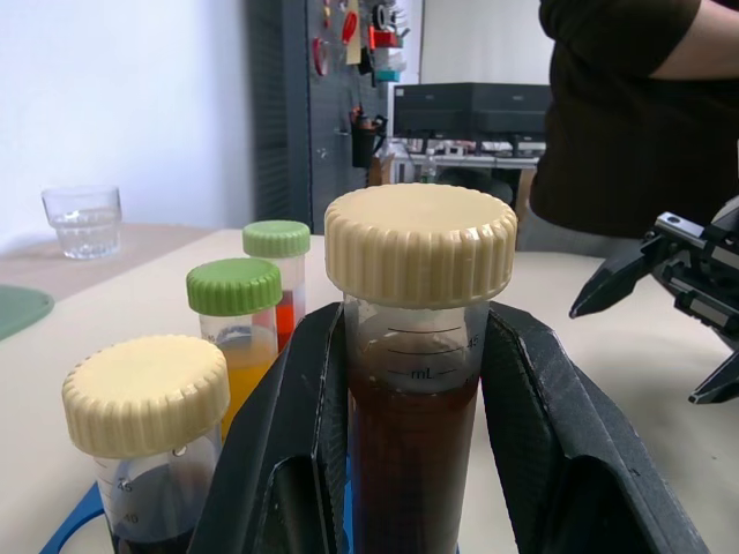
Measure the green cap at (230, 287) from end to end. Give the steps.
Physical size: about 3.4 cm
Opposite edges: (187, 287), (281, 287)
Size in pixels = 281 - 187 = 94 px
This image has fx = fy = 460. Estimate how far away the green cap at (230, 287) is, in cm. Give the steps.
Depth = focal length * physical size / size in pixels = 460 * 3.4 / 94 = 16.6 cm
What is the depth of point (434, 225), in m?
0.07
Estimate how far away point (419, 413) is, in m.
0.08
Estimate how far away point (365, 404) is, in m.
0.08
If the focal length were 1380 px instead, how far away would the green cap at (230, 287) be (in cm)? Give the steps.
Depth = focal length * physical size / size in pixels = 1380 * 3.4 / 94 = 49.9 cm
